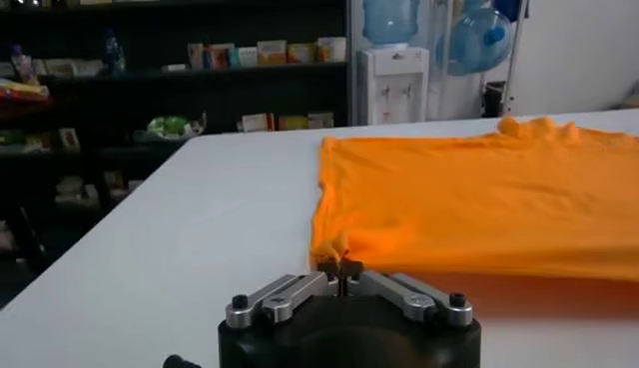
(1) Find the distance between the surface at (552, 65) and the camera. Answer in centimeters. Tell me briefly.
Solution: In camera coordinates, the surface at (552, 65) has a depth of 194.3 cm.
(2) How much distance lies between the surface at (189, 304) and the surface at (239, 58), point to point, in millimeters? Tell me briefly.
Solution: The estimated distance from the surface at (239, 58) to the surface at (189, 304) is 1704 mm.
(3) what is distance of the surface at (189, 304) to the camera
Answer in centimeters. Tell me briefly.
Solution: Relative to the camera, the surface at (189, 304) sits at a depth of 27.1 cm.
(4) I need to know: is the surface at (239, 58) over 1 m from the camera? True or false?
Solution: True
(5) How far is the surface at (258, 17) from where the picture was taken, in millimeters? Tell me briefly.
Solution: Along the camera's viewing axis, the surface at (258, 17) is 1734 mm out.
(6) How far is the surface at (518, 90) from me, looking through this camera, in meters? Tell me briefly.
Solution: The estimated depth of the surface at (518, 90) from the camera is 2.000 m.
